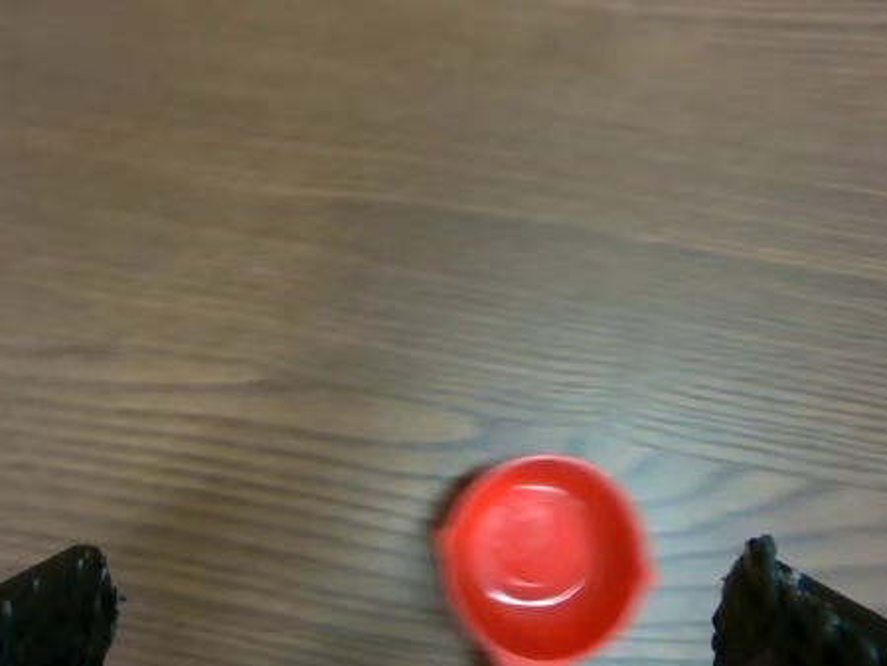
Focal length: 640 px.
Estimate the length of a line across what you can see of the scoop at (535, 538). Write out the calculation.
Real size ≈ 6.5 cm
Opposite edges: (504, 462), (583, 656)
Apparent size = √((583 − 504)² + (656 − 462)²) = 209 px
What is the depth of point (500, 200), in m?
0.278
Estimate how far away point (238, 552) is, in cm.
23.1
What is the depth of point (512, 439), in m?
0.247
